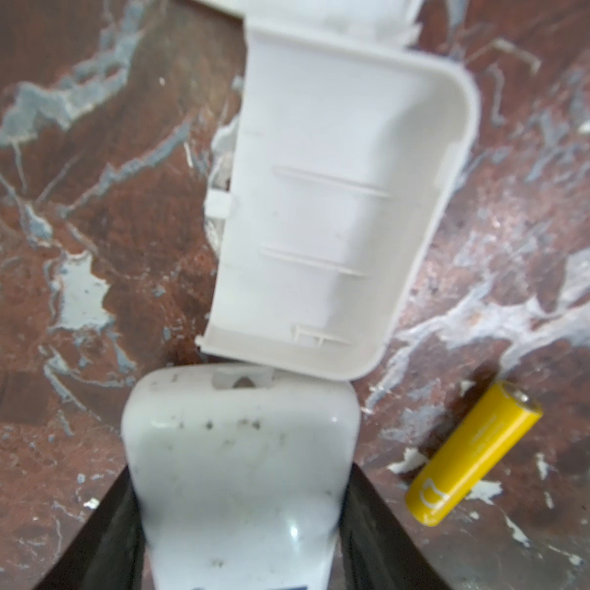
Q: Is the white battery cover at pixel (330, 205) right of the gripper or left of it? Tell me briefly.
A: From what I can see, right.
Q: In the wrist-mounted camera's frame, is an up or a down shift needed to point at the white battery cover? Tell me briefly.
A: Go up to aim at the white battery cover.
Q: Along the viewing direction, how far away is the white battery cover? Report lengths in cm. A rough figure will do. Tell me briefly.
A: The camera is 7 cm from the white battery cover.
